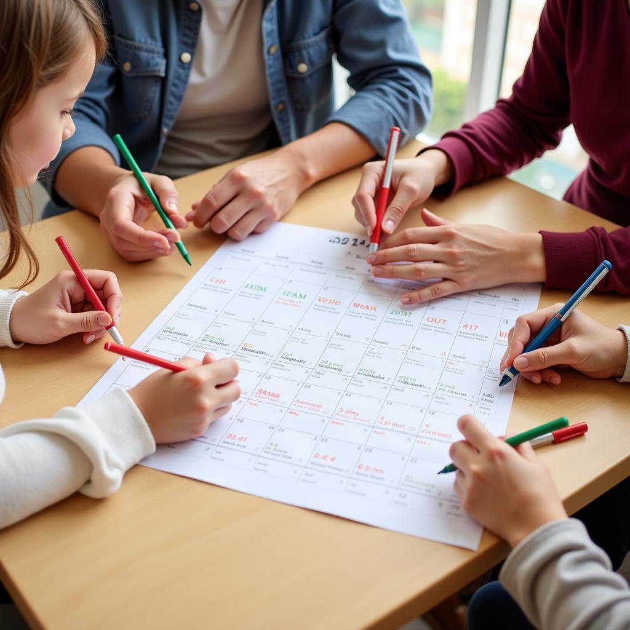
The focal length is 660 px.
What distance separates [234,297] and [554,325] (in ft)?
1.24

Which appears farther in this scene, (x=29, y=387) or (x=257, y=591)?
(x=29, y=387)

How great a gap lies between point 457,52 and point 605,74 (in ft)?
3.99

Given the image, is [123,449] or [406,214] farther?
[406,214]

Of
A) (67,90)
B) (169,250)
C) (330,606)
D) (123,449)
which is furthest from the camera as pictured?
(169,250)

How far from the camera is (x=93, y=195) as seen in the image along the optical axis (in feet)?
3.27

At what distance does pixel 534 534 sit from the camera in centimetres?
54

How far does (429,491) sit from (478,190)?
0.59 m

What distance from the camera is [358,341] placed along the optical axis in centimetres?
75

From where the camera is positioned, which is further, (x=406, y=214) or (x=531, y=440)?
(x=406, y=214)

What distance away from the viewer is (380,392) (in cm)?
68

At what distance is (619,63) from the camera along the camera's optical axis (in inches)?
36.6

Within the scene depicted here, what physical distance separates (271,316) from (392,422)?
0.22 metres

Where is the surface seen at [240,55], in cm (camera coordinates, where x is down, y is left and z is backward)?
(-48, 14, -123)

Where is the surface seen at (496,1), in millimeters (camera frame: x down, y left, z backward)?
(-725, -419, -1527)

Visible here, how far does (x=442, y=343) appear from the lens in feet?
2.43

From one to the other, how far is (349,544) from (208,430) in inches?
7.3

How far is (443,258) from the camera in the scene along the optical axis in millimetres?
832

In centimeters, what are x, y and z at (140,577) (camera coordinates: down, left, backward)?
(21, 14, -52)

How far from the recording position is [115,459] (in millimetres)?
594

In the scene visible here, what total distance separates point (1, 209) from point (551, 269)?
653 millimetres

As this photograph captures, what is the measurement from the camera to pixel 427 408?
66 cm

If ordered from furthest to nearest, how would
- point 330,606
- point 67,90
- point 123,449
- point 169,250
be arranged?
1. point 169,250
2. point 67,90
3. point 123,449
4. point 330,606
